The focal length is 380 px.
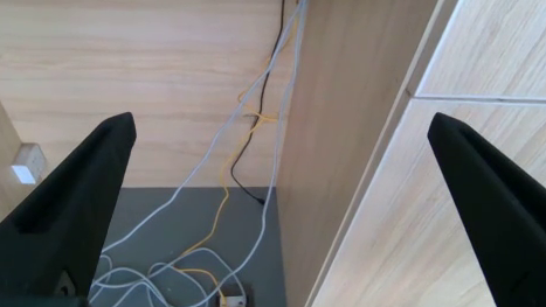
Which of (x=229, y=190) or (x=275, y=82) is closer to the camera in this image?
(x=275, y=82)

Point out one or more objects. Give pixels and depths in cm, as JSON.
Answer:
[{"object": "drawer fronts", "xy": [538, 28], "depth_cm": 31.0}]

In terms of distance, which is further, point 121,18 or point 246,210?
point 246,210

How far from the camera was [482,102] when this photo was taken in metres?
0.366

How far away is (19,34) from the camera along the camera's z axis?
2.734 ft

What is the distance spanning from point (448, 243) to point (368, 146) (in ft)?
0.743

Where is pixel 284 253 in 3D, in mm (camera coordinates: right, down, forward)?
(32, 272, 1076)

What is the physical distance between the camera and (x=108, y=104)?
99.0 centimetres

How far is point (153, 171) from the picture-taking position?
46.74 inches

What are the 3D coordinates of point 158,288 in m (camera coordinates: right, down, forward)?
(-0.305, 0.362, 1.052)

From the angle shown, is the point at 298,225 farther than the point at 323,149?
Yes

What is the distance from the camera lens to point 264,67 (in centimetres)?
93.2

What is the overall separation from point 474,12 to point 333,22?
0.360 metres

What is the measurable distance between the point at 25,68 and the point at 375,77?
0.834 metres

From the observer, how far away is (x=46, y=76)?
91.5 centimetres

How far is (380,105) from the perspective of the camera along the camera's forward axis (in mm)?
428

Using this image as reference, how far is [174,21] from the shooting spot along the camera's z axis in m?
0.836

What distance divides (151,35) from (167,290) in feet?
2.151
